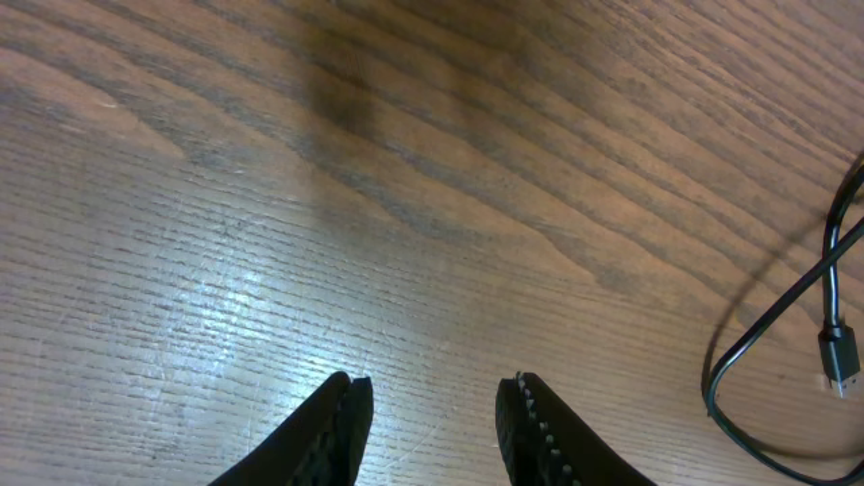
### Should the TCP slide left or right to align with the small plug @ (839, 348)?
right

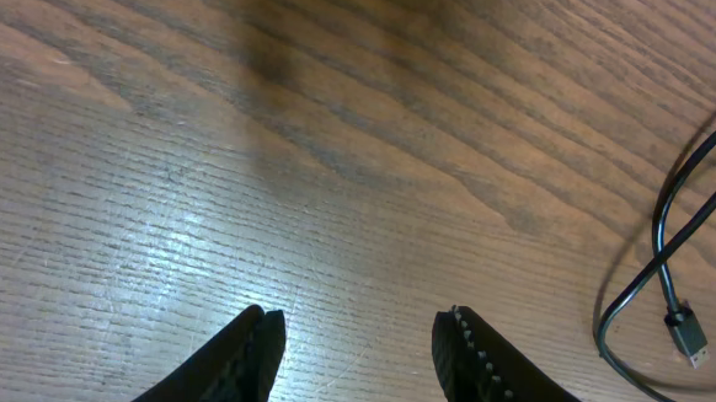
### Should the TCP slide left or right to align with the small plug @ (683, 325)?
right

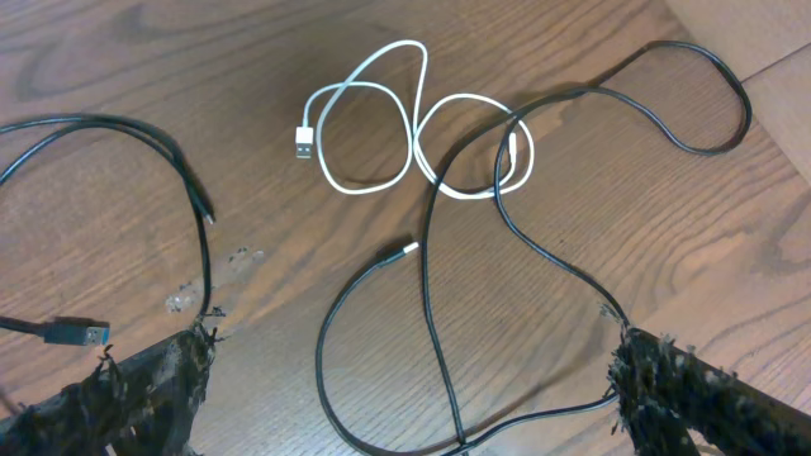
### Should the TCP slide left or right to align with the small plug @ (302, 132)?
left

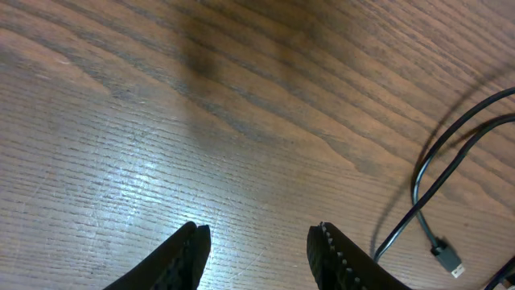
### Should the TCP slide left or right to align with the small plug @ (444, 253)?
right

